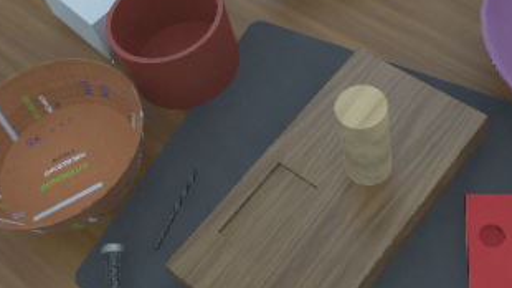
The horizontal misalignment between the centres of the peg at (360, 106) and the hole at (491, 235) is 3.1 inches.
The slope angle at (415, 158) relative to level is 0°.
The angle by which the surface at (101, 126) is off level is 0°.
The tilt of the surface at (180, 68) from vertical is 0°.
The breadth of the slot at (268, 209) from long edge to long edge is 1.2 inches.
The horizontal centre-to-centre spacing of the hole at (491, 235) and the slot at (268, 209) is 5.0 inches.
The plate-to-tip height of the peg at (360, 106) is 2.4 inches.
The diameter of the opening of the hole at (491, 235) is 0.6 inches.
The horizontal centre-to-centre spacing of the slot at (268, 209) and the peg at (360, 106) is 2.6 inches.
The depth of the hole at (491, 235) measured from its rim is 0.2 inches.
